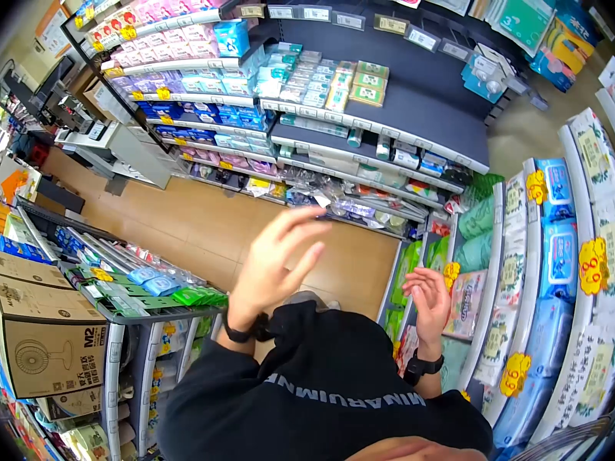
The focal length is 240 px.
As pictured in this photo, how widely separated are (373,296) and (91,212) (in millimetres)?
3094

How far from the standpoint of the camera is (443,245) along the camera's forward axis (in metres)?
1.039

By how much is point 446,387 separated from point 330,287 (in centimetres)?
111.4

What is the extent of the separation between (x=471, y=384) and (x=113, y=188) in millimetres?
3133

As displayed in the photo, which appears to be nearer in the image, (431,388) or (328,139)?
(431,388)

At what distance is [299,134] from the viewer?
970 millimetres

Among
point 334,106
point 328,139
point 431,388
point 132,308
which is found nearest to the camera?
point 431,388

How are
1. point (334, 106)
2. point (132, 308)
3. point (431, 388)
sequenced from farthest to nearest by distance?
point (334, 106) > point (132, 308) > point (431, 388)

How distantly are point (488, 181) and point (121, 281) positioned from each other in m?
1.694

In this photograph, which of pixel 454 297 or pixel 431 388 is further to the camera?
pixel 454 297

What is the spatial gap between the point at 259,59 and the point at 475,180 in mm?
1167

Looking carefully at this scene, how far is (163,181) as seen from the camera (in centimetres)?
189.7

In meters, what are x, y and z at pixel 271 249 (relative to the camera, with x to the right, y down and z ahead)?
(-0.042, 0.023, 0.279)

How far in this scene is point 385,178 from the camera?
1057mm

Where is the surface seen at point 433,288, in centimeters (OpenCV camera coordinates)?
(22.5, 10.4, 37.4)

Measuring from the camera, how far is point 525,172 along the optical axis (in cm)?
44.9

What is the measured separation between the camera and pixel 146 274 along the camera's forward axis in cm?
76.8

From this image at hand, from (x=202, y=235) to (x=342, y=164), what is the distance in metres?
1.491

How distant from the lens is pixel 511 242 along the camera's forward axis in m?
0.486

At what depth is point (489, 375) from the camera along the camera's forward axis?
38.5 cm

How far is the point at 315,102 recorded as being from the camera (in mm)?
724

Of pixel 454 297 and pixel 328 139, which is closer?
pixel 454 297

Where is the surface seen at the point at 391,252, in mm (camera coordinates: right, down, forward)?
(599, 157, 1619)
